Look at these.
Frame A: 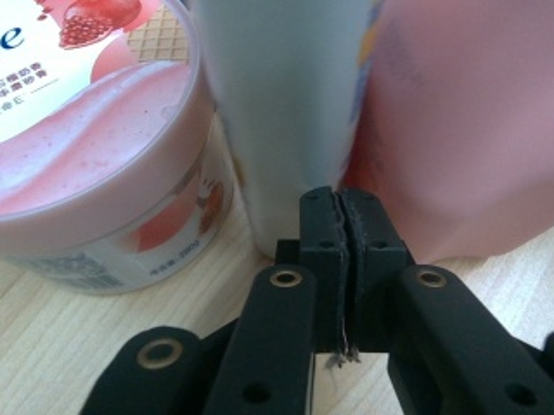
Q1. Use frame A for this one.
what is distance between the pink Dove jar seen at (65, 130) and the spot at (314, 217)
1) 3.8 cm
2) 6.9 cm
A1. 2

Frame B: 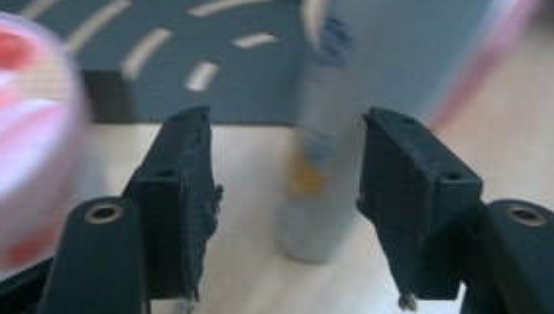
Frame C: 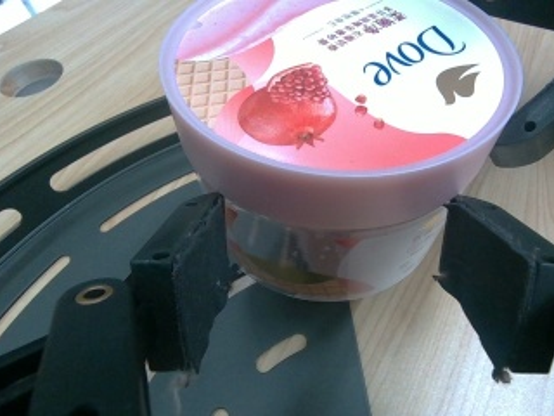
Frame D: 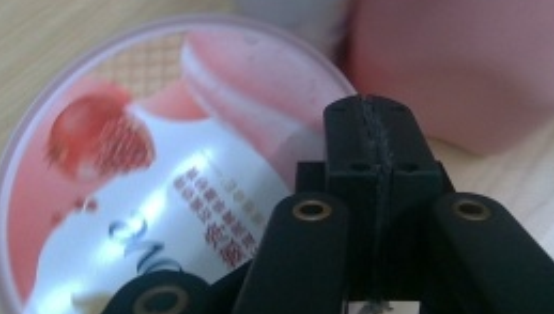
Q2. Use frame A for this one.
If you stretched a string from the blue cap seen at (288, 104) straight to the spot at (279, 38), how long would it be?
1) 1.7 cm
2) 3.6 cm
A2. 1

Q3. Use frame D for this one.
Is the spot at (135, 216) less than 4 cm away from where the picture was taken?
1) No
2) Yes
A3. 1

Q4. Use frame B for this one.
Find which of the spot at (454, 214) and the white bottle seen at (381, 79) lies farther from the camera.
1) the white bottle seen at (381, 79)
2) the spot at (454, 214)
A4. 1

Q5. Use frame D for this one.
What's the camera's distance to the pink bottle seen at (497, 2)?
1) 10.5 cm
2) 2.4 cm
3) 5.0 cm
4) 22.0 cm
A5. 1

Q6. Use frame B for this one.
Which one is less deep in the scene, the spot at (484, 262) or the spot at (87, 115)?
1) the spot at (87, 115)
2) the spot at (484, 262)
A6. 2

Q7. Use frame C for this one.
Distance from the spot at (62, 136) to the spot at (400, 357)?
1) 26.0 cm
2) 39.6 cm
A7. 1

